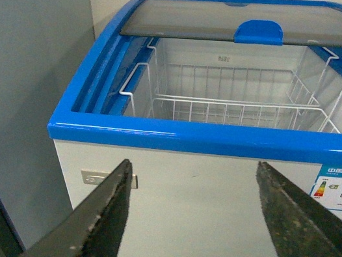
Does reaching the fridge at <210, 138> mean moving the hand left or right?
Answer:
Right.
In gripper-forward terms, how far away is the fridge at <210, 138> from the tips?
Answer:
15.0 cm.
